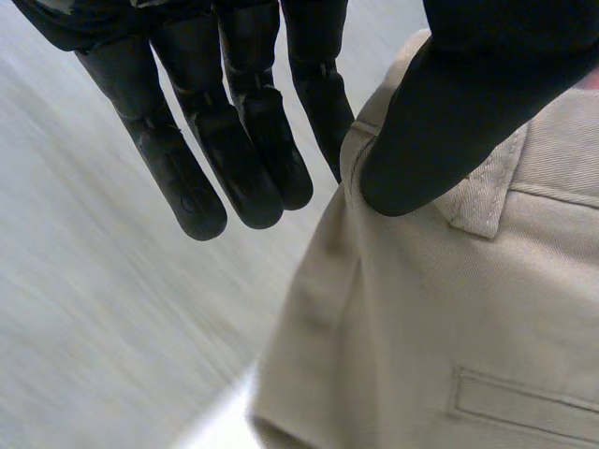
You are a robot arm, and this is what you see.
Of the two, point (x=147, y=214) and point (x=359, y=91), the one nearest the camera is point (x=147, y=214).
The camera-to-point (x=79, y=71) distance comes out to 592 millimetres.
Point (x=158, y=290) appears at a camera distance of 580 millimetres.
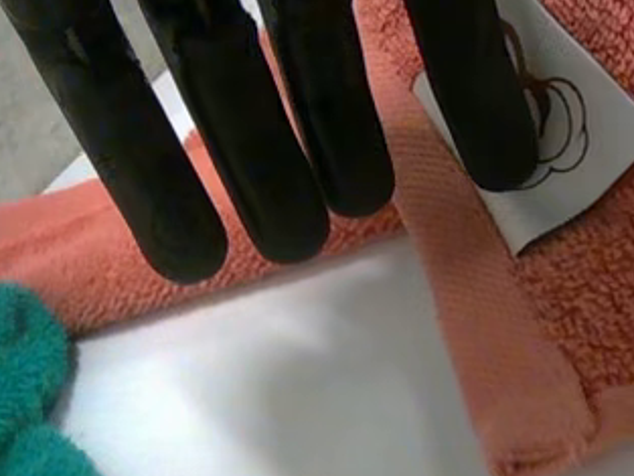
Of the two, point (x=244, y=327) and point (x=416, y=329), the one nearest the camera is point (x=416, y=329).
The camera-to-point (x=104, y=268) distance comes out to 257 millimetres.
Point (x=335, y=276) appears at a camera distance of 191 millimetres.
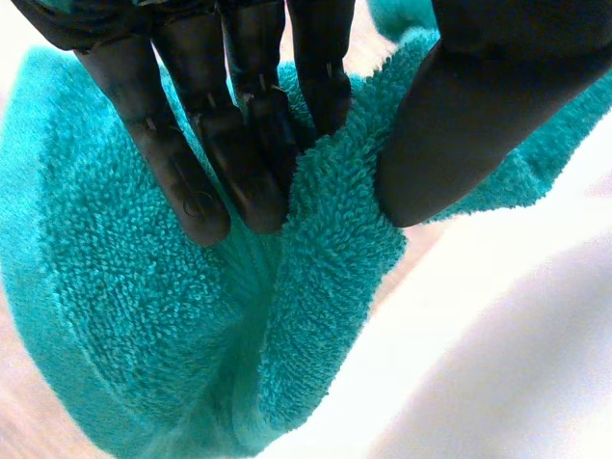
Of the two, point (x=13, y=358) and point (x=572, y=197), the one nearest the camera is point (x=572, y=197).
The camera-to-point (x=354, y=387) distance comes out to 465 millimetres.
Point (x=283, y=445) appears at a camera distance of 476 millimetres.
